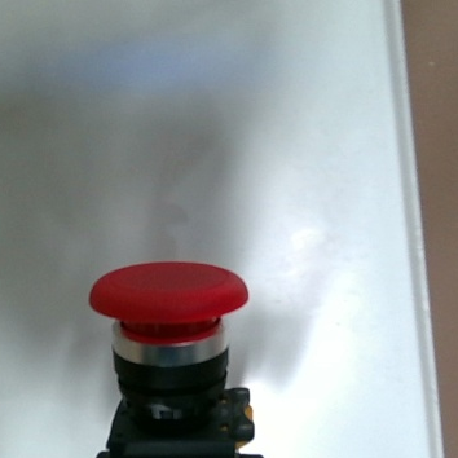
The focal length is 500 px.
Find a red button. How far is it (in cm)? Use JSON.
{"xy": [171, 302], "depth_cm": 12.0}
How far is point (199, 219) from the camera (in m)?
0.203
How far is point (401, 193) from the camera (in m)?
0.209
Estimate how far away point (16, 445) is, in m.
0.215
